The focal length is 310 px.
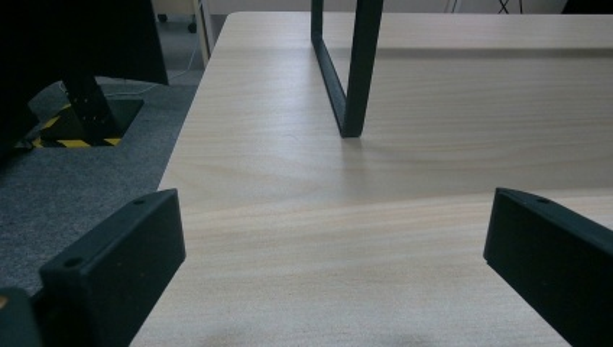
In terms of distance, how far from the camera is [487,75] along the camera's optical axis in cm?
28.7

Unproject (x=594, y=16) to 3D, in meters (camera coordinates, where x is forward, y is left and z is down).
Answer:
(0.464, -0.428, -0.233)

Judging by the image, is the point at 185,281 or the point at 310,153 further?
the point at 310,153

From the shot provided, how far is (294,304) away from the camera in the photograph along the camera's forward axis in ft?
0.400

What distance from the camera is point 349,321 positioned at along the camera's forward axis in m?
0.117

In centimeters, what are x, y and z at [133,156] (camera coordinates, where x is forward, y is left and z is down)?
(114.2, 63.1, -6.2)

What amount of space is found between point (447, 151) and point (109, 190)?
1096 millimetres

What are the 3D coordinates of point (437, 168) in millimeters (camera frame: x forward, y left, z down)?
(185, -77, -3)

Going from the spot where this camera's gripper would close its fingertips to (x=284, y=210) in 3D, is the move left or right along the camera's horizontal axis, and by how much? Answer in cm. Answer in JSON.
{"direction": "left", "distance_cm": 2.1}

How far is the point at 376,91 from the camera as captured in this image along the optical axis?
0.839 feet

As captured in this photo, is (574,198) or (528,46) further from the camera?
(528,46)

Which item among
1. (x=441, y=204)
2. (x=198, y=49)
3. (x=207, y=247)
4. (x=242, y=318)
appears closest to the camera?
(x=242, y=318)

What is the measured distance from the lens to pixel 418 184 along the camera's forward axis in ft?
0.573

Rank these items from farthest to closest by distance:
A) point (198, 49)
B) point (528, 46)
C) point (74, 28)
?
point (198, 49) → point (74, 28) → point (528, 46)

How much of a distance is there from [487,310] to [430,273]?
0.024 metres

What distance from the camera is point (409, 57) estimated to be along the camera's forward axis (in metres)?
0.316

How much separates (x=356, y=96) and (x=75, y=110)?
1446 mm

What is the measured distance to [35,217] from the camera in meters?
0.914

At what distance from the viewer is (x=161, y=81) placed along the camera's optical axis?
4.156ft

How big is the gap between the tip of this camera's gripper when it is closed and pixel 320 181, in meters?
0.061

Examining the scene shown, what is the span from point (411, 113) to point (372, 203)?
0.330ft

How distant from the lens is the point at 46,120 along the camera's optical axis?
4.332 ft

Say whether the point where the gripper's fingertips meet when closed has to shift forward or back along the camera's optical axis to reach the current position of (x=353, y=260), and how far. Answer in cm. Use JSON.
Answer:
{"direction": "forward", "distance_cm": 2.3}

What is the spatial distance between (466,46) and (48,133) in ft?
4.827

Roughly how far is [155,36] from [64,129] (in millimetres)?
530

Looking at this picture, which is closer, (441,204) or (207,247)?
(207,247)

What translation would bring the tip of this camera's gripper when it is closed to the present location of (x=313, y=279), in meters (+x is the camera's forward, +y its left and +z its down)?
(0.016, 0.007, 0.036)
